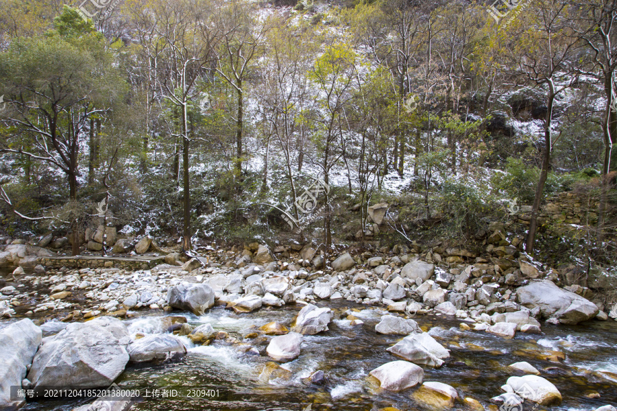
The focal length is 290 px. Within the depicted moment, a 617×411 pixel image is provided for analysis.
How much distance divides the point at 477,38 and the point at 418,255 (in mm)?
12897

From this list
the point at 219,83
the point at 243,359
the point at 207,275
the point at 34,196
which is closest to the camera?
the point at 243,359

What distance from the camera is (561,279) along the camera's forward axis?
789 cm

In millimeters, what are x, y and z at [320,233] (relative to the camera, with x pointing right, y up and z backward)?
(532, -1261, -12664)

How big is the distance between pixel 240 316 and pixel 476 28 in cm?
1826

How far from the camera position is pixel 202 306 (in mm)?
7188

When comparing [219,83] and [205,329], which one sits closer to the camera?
[205,329]

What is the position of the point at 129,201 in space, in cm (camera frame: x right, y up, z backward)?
(-901, 19, -1436)

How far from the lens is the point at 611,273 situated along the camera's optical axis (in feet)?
23.1

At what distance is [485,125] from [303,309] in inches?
661

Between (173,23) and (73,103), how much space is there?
5.35m

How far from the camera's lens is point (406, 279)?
346 inches

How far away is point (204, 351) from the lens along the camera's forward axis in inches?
201

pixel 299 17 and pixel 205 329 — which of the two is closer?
pixel 205 329

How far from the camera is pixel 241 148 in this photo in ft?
47.9

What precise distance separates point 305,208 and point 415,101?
22.6 feet

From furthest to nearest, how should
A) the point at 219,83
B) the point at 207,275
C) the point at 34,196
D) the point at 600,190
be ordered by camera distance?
the point at 219,83 > the point at 34,196 > the point at 207,275 > the point at 600,190

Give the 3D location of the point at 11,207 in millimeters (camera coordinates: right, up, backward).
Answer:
(-12084, -98, -11641)

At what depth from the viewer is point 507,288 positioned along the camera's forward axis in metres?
7.90

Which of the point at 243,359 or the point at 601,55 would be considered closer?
the point at 243,359

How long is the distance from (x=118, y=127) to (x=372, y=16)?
14.6 metres

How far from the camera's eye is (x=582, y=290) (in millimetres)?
7262

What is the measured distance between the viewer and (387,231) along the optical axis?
11773 millimetres
